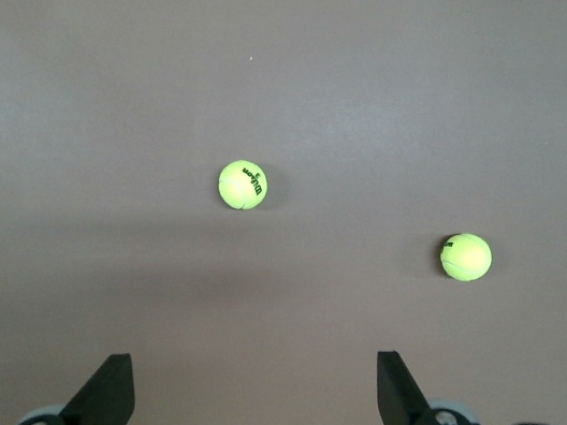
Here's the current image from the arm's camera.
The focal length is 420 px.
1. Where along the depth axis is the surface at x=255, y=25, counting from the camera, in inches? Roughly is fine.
Maybe 23 in.
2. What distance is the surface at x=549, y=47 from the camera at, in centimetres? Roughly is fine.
60 cm from the camera.
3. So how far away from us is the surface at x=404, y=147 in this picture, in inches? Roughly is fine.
24 in from the camera.
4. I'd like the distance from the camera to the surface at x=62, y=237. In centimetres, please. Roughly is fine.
I'd estimate 63 cm.
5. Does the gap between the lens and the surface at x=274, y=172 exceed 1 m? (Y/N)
N
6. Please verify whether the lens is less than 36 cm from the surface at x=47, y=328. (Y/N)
N
